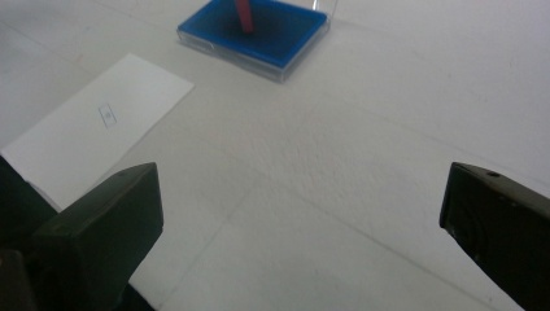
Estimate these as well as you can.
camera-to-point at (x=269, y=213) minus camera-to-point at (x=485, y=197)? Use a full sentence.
With the point at (x=485, y=197) set to zero depth, the point at (x=269, y=213) sits at 11.8 cm.
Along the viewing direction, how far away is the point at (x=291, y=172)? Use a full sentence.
The camera sees the point at (x=291, y=172) at a depth of 20.5 cm.
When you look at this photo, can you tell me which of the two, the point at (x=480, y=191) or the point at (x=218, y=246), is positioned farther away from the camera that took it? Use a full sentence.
Given the point at (x=480, y=191) and the point at (x=218, y=246), the farther one from the lens is the point at (x=218, y=246).
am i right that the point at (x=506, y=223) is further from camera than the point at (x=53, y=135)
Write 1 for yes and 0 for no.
0
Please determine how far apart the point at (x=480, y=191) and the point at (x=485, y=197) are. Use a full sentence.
The Euclidean distance from the point at (x=480, y=191) to the point at (x=485, y=197) measures 0.2 cm.
